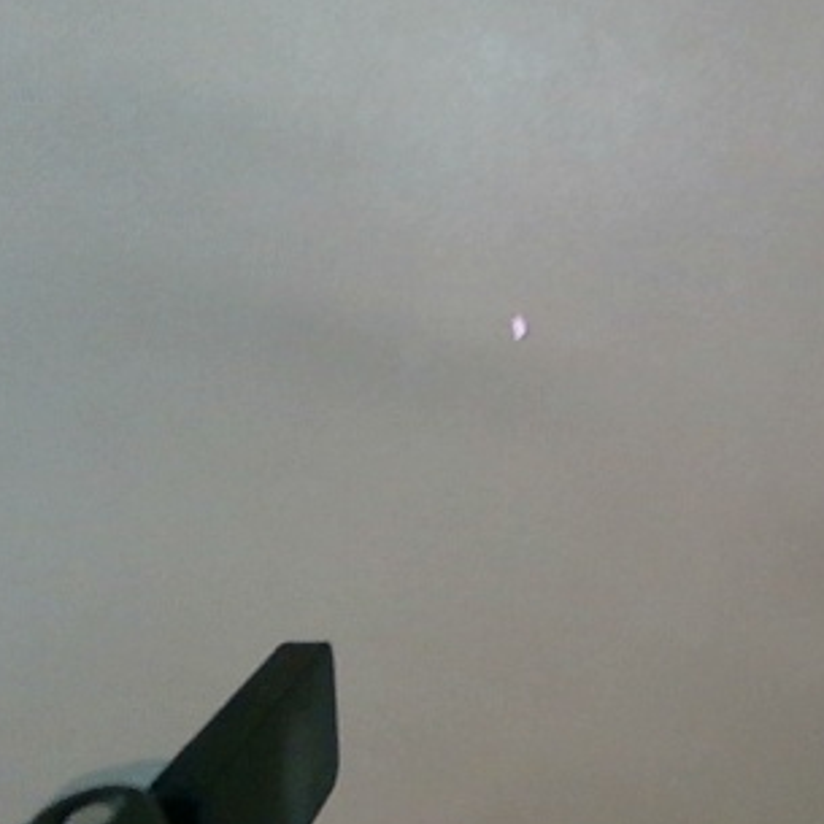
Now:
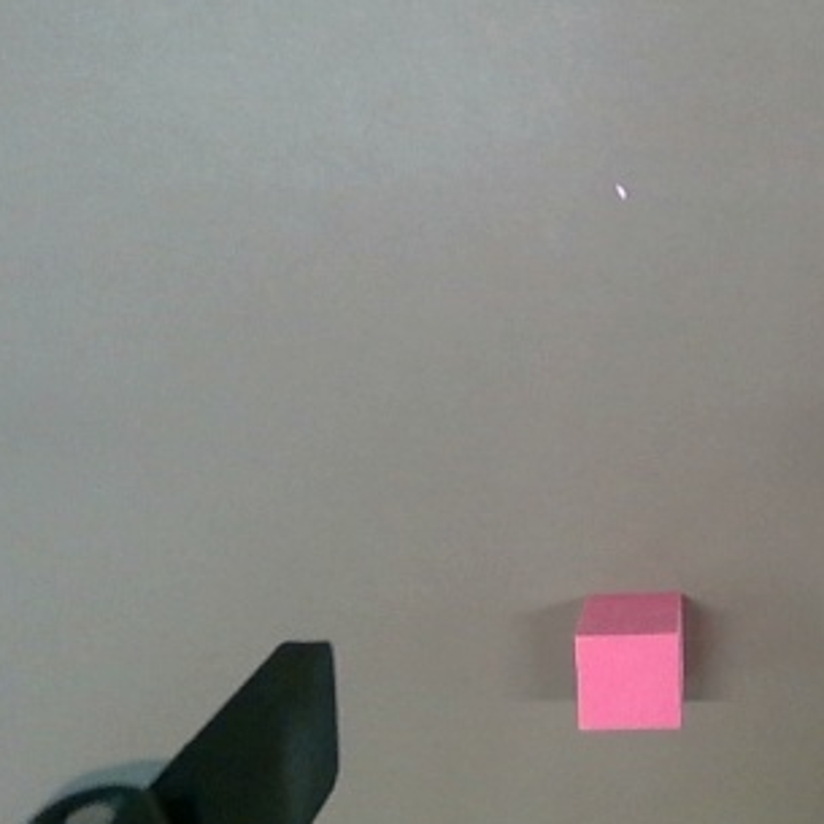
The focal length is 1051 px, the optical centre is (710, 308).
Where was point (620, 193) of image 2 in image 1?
[516, 327]
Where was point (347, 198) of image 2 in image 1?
[149, 237]
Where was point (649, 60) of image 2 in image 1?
[599, 140]
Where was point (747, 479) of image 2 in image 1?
[606, 784]
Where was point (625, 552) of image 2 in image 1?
out of view
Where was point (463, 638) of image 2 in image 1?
out of view
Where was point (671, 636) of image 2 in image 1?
out of view
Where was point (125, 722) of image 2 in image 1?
out of view
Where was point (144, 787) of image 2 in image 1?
on the gripper
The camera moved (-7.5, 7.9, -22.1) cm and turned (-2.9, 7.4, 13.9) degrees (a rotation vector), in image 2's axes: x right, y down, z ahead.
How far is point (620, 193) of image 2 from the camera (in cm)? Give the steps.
Match in image 1: (516, 327)
Lens distortion: small
With the camera's turn undone = (516, 327) rotated by (2.9, -7.4, -13.9) degrees = (377, 338)
Parallax in x = 377 - 620 = -243 px
Pixels from centre = 377 - 710 = -333 px
Depth = (focal length * move right - pixels from centre * move ahead) / parallax = (1051 * (-7.5) - (-333) * (-22.1)) / (-243) = (-7882.5 - 7359.3) / (-243) = -15241.8 / (-243) = 62.7 cm
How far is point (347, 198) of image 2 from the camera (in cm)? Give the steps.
Match in image 1: (149, 237)
Lens distortion: small
With the camera's turn undone = (149, 237) rotated by (2.9, -7.4, -13.9) degrees = (-47, 342)
Parallax in x = -47 - 347 = -394 px
Pixels from centre = -47 - 710 = -757 px
Depth = (focal length * move right - pixels from centre * move ahead) / parallax = (1051 * (-7.5) - (-757) * (-22.1)) / (-394) = (-7882.5 - 16729.7) / (-394) = -24612.2 / (-394) = 62.5 cm
